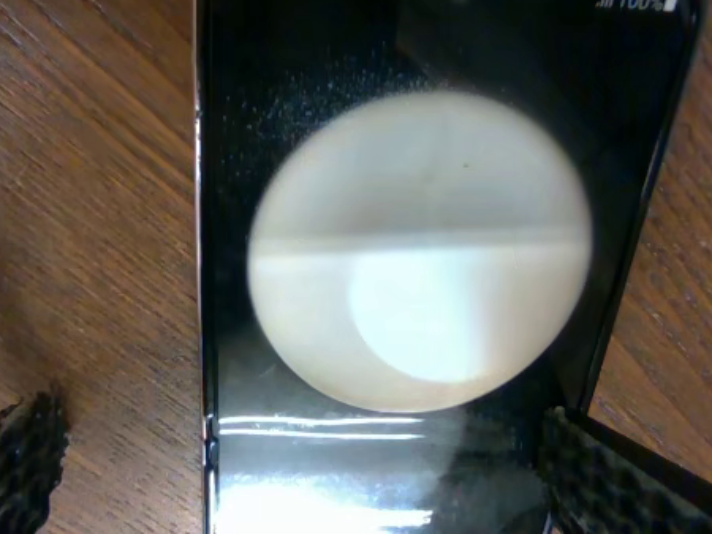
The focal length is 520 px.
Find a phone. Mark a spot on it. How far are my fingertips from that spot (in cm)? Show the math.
Where the fingertips would meet: at (306, 432), depth ≈ 9.5 cm
Phone: at (560, 41), depth ≈ 7.8 cm
Ahead = object depth - fingertip depth = 7.8 - 9.5 = -1.7 cm
Right of the fingertips ≈ 3.9 cm
Down from the fingertips ≈ -6.6 cm
Distance = sqrt(ahead^2 + right^2 + down^2) = sqrt((-1.7)^2 + 3.9^2 + (-6.6)^2) = 7.9 cm
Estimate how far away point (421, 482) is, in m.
0.104
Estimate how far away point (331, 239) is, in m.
0.083
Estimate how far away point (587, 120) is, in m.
0.082
